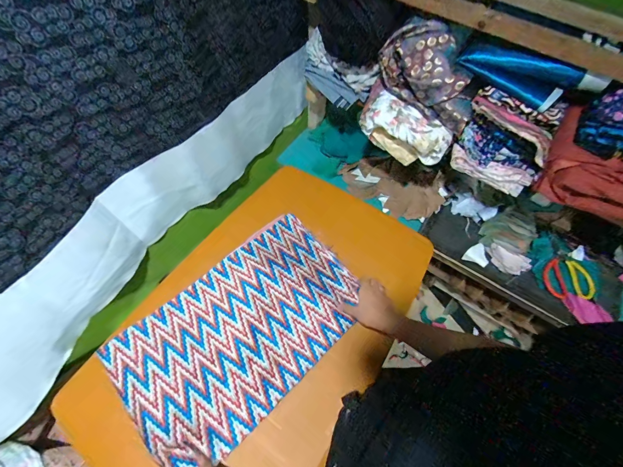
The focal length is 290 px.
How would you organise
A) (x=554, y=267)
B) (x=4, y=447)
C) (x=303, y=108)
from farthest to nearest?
1. (x=303, y=108)
2. (x=554, y=267)
3. (x=4, y=447)

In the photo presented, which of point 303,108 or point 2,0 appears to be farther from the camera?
point 303,108

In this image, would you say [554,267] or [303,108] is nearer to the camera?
[554,267]

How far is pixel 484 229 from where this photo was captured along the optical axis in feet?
2.701

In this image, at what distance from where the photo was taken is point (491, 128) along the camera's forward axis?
0.594 metres

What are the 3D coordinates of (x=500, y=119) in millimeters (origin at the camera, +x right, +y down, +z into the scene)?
(379, -228, 580)

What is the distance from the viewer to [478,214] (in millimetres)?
851

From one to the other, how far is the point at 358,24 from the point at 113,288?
0.846 metres

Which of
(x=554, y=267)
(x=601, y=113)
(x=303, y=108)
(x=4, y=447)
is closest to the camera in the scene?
(x=601, y=113)

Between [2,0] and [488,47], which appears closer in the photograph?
[2,0]

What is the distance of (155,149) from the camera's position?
62.3 cm

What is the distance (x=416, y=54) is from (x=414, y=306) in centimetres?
114.3

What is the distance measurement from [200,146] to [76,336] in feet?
1.746

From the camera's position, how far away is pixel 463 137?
63.6 centimetres

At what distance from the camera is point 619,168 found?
20.47 inches

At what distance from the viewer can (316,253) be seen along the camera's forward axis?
693mm

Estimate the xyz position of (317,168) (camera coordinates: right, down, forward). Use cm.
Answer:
(2.2, -23.0, 102.1)

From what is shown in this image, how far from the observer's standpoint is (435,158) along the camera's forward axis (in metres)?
0.651

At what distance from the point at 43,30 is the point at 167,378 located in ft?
1.875

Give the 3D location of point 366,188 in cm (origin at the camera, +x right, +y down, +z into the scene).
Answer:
(17.4, -14.3, 91.7)

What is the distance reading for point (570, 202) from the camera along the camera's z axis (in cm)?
58.1

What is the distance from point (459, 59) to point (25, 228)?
83.1 centimetres

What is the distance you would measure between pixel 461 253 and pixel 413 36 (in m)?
0.554
